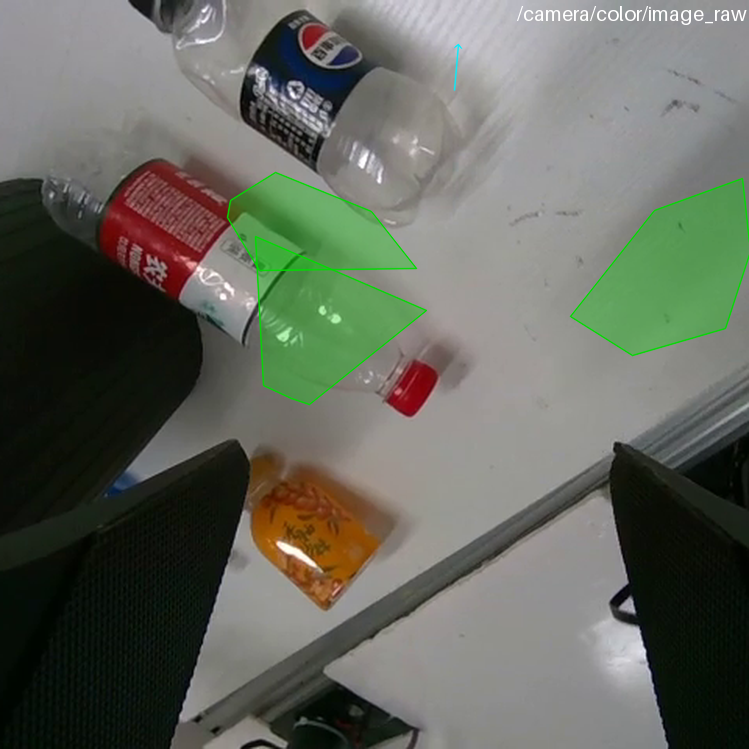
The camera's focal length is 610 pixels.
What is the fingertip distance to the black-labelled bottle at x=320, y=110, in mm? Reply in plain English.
171 mm.

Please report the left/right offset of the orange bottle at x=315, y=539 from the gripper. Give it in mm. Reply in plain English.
91 mm to the left, roughly.

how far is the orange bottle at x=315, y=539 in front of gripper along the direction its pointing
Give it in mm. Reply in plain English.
Approximately 104 mm.

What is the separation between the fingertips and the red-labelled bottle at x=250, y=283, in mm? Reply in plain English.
Close to 203 mm.

